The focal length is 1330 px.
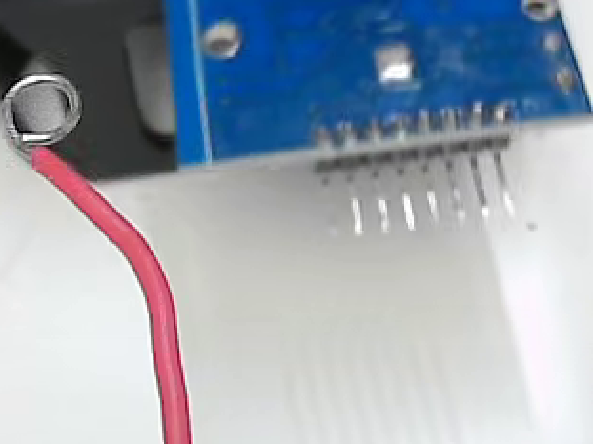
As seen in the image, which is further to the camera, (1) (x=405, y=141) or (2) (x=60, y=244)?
(2) (x=60, y=244)

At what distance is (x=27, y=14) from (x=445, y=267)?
0.414 ft

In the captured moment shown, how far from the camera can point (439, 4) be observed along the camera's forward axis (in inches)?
11.57

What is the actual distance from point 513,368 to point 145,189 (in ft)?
0.37

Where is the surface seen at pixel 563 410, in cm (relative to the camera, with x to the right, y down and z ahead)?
(6.6, 4.7, 32.1)

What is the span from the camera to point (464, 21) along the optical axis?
11.45 inches

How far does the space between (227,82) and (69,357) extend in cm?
9.5

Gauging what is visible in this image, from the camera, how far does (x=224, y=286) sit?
34.6cm

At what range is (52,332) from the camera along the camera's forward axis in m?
0.34

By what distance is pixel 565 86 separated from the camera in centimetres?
27.8

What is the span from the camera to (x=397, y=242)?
348mm

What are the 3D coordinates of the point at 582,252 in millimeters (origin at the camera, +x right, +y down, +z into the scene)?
(76, 8, 345)

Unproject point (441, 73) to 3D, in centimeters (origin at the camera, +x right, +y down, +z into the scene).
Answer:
(3.1, -3.2, 28.3)

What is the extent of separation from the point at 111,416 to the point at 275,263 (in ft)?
0.20

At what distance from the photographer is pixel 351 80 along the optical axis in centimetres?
28.4

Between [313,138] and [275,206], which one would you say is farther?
[275,206]

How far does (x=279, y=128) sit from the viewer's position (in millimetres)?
278

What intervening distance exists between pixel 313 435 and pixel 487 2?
0.11 m

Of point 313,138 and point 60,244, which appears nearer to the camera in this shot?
point 313,138

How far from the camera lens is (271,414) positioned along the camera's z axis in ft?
1.07

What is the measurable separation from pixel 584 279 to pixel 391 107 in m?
0.09
